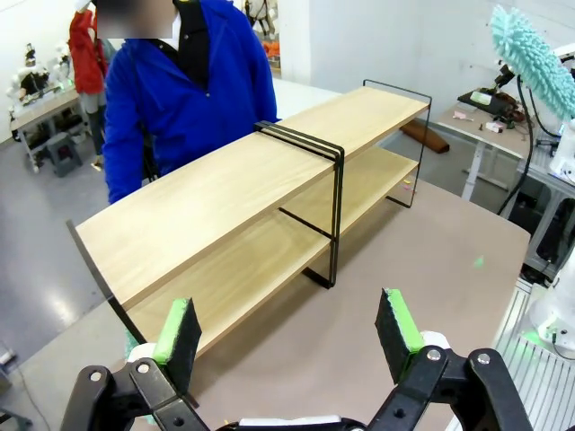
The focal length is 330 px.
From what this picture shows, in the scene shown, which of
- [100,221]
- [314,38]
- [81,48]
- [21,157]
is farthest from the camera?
[21,157]

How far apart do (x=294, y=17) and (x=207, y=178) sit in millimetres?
1795

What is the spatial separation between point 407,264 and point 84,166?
3.397 metres

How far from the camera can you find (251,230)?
0.682 metres

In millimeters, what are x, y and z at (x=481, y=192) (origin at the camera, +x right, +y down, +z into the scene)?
(1703, -243, 2512)

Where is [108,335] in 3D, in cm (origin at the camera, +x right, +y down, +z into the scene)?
(-42.2, 27.1, 65.5)

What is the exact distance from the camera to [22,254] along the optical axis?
201.4cm

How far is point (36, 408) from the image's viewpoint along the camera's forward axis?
0.492 metres

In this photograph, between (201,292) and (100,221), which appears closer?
(100,221)

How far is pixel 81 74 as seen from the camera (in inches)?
86.30

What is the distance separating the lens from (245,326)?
684 millimetres

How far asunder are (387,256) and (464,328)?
276 mm

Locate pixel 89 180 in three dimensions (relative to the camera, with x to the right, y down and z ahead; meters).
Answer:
(-1.926, -0.383, 2.756)

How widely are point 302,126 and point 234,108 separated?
206 millimetres

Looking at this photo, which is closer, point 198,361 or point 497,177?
point 198,361

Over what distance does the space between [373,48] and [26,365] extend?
2912 millimetres

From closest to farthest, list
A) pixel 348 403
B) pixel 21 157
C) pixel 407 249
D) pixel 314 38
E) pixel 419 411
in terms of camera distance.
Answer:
pixel 419 411, pixel 348 403, pixel 407 249, pixel 314 38, pixel 21 157

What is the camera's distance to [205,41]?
64.0 cm

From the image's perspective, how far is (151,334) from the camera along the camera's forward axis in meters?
0.494

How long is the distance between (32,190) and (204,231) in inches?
138.26

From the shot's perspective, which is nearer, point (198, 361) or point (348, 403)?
point (348, 403)

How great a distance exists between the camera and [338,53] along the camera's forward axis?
2.101 meters

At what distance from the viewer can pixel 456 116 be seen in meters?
1.752
